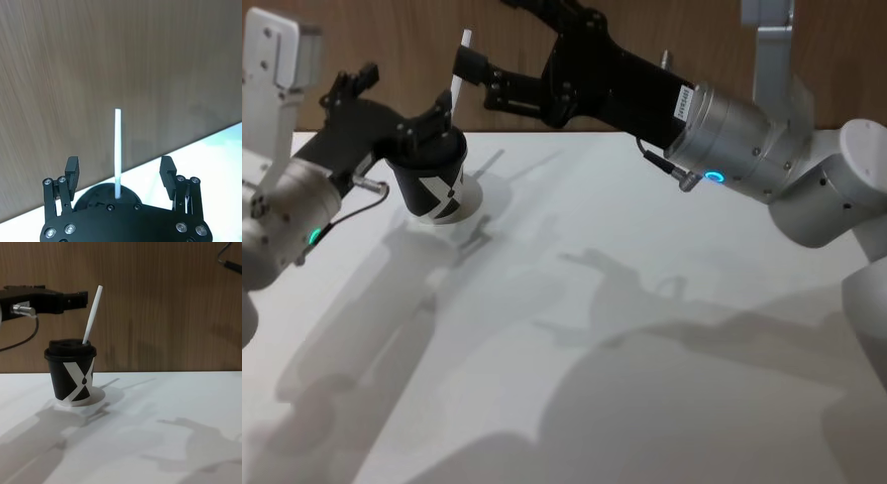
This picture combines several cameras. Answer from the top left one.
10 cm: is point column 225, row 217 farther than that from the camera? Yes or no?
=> yes
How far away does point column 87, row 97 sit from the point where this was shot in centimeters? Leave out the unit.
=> 33.2
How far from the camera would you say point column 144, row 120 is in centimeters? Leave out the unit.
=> 41.6
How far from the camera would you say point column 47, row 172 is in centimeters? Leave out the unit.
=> 35.0
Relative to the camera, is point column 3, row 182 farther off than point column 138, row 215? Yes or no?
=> yes
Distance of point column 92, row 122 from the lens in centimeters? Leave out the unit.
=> 35.6
